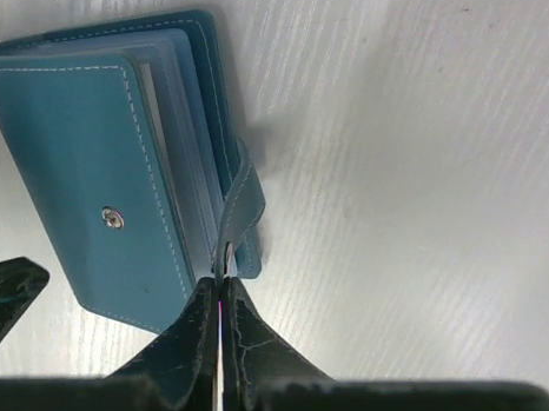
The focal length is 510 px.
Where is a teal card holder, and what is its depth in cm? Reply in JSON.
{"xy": [107, 92], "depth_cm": 13.4}
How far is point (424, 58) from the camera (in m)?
0.153
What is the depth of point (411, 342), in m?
0.221
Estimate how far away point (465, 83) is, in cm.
15.6
